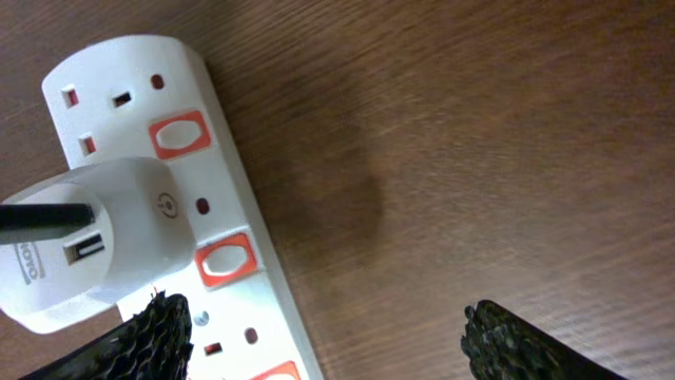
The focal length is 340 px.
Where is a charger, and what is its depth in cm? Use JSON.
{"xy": [69, 273], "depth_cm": 10.7}
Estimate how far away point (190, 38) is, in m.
0.17
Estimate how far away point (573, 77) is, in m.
0.14
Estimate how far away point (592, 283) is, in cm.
13.9
